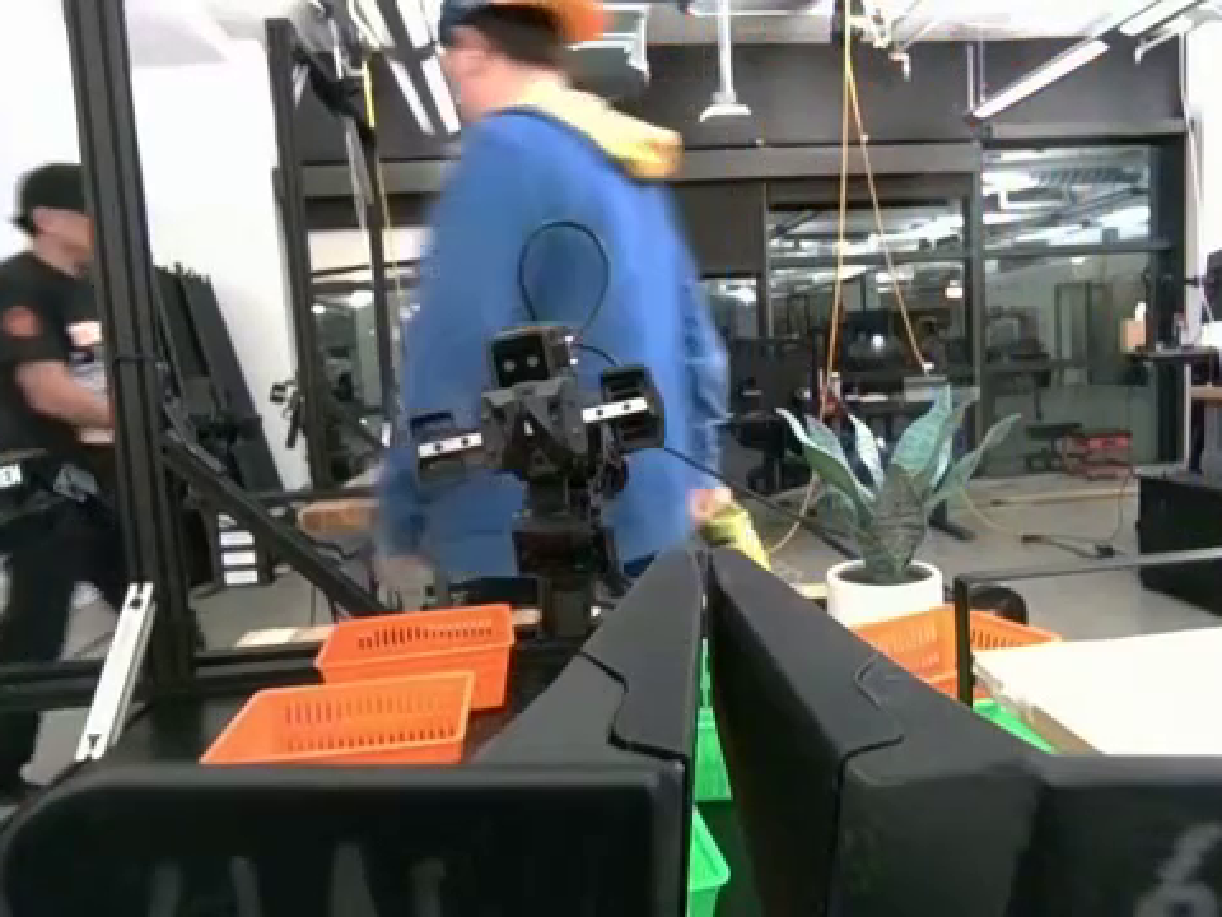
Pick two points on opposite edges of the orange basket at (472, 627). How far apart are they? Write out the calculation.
Real size: about 15.4 cm
Opposite edges: (316, 657), (507, 657)
Size in pixels = 507 - 316 = 191 px
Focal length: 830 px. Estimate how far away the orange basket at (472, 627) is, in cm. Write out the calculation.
Distance = focal length * real size / size in pixels = 830 * 15.4 / 191 = 66.9 cm
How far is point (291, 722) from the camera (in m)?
0.57
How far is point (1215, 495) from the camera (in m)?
3.05
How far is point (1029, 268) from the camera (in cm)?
459.7
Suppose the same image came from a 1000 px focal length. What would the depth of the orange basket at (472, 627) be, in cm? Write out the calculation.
Distance = focal length * real size / size in pixels = 1000 * 15.4 / 191 = 80.6 cm
